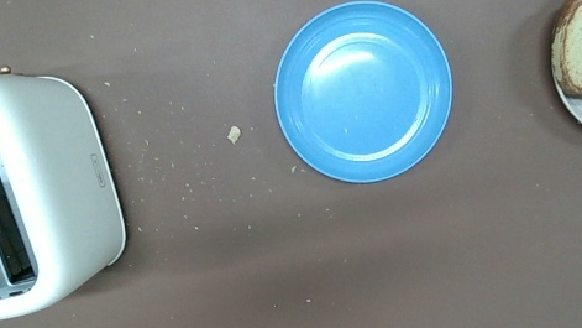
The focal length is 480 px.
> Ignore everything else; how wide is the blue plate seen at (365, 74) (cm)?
19.9 centimeters
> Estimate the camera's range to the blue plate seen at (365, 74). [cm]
54.6 centimeters
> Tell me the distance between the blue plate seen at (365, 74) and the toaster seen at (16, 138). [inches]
14.1 inches
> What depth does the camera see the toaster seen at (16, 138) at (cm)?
41.1 centimeters
